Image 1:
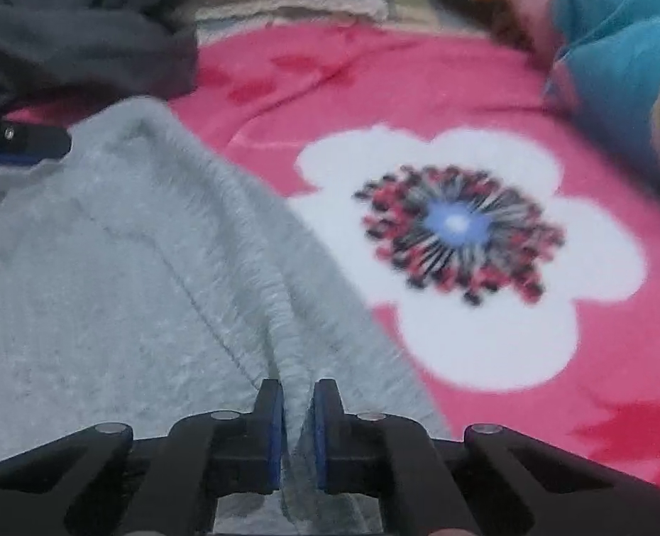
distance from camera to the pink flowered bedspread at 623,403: 24 cm
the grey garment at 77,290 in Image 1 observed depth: 19 cm
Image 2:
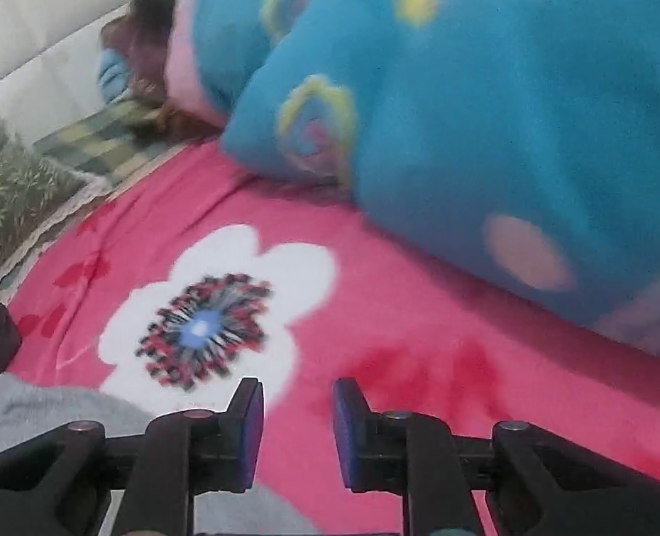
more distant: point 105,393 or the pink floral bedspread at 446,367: Point 105,393
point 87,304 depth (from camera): 56 cm
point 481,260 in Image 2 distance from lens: 34 cm
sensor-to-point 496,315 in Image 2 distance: 38 cm
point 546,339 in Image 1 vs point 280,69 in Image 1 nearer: Point 546,339 in Image 1
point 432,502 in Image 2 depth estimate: 7 cm
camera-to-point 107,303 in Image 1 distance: 18 cm
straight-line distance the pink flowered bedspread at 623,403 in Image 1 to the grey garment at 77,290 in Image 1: 26 cm
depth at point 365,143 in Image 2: 43 cm
